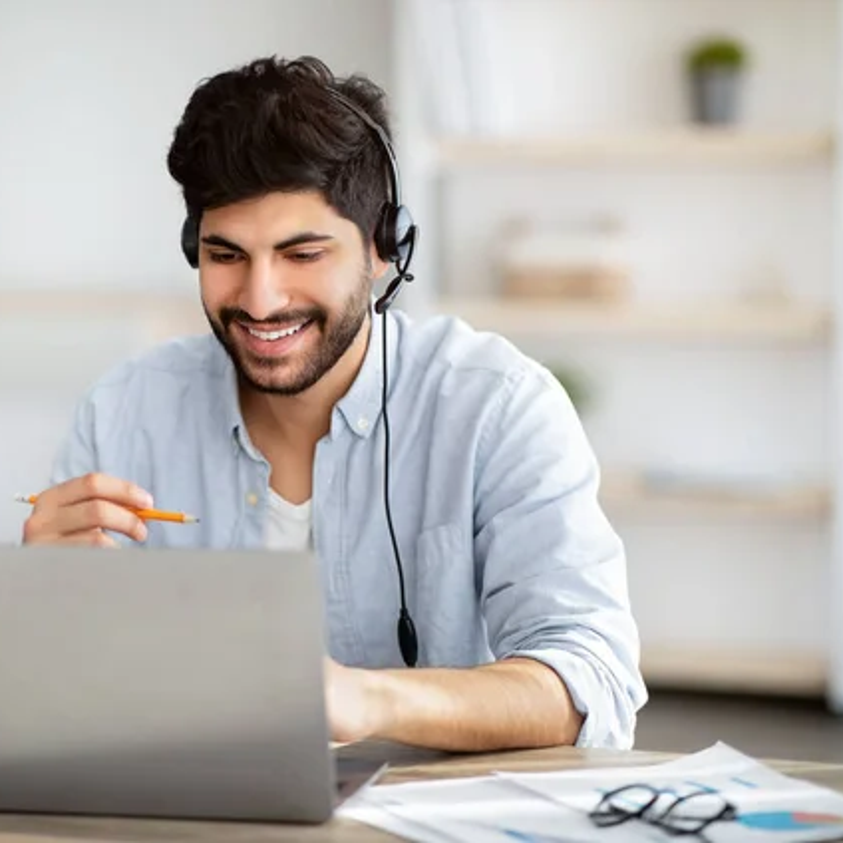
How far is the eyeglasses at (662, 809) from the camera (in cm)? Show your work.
Edges: (594, 805), (737, 815)
Real size ~ 9.0 cm
Apparent size = sqrt((737 - 594)**2 + (815 - 805)**2) = 143 px
Focal length ~ 2690 px
Distance from the camera = focal length * real size / apparent size = 2690 * 9.0 / 143 = 169.3 cm
